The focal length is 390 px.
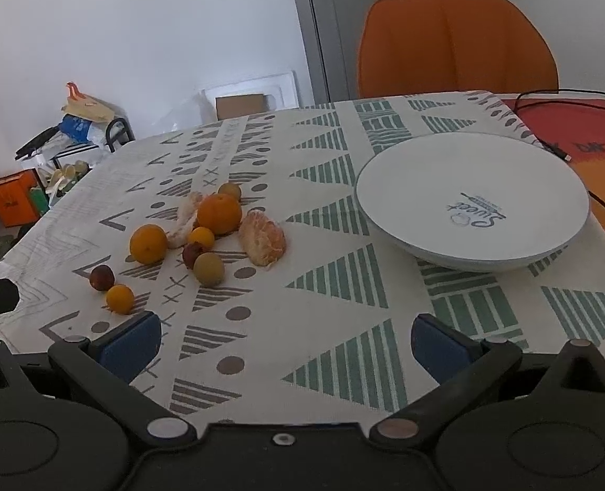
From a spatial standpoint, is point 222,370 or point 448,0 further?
point 448,0

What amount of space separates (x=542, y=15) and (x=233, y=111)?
1.440 metres

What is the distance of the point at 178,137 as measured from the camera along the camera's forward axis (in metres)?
0.647

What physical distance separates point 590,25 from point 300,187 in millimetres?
1051

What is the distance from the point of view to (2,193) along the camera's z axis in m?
2.060

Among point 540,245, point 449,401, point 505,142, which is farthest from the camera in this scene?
point 505,142

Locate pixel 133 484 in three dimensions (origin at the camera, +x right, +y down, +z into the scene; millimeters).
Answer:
(-23, 34, 43)

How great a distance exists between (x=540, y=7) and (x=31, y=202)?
284.9cm

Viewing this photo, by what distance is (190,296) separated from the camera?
0.317 metres

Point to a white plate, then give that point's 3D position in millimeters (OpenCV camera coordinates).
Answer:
(472, 198), at (163, -43, 349)

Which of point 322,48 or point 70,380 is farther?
point 322,48

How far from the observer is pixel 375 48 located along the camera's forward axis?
758 millimetres

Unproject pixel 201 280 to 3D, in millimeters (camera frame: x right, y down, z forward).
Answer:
(-84, 30, 321)

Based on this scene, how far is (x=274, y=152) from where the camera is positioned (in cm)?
50.8

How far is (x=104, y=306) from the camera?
0.323 meters

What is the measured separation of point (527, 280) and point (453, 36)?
74.8 centimetres

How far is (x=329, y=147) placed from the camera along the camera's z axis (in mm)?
492

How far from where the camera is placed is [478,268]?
0.823 ft
